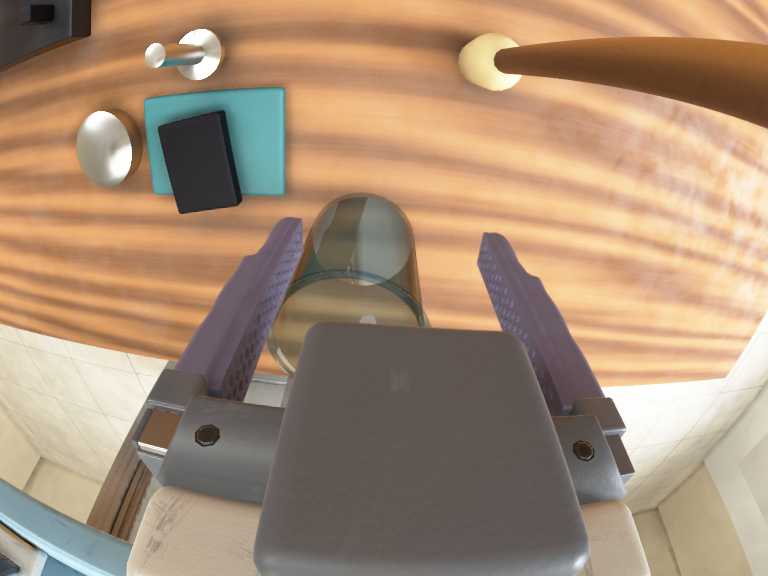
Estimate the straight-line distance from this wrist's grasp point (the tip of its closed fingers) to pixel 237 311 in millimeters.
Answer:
85

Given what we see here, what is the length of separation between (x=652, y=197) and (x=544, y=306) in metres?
0.283

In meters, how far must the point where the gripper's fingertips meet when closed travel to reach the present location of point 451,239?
0.163

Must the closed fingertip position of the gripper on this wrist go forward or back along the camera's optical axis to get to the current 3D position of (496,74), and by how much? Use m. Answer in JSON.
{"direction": "forward", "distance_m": 0.023}

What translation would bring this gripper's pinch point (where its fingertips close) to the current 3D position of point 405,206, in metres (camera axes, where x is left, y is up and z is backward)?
(-0.014, 0.046, -0.136)

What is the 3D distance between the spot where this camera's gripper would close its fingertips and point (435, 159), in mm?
144

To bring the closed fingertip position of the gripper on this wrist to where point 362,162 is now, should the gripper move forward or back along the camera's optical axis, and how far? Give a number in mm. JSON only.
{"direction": "forward", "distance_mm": 117}

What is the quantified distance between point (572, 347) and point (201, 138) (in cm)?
28.1

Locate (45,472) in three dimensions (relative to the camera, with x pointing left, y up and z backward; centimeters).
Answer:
(355.3, -193.7, -241.9)

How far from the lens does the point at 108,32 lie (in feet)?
0.682

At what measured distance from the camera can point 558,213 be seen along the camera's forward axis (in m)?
0.302

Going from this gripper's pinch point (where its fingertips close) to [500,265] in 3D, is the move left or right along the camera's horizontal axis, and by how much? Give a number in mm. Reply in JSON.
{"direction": "right", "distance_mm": 41}

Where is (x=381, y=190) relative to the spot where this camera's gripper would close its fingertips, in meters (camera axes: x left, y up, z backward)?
(0.006, 0.058, -0.129)

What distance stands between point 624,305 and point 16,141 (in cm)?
71.2

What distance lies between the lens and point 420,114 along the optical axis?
0.262m

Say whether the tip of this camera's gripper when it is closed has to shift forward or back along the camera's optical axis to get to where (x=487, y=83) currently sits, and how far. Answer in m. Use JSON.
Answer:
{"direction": "forward", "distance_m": 0.037}

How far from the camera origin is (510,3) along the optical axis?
0.209m

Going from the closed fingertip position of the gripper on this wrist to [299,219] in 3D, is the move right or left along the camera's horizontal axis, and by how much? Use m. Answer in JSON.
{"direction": "left", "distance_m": 0.041}

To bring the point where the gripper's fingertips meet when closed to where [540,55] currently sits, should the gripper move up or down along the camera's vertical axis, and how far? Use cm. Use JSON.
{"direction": "up", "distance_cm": 7.2}

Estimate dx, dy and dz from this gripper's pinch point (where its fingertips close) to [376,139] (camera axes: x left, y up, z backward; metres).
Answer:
(0.010, 0.093, -0.106)
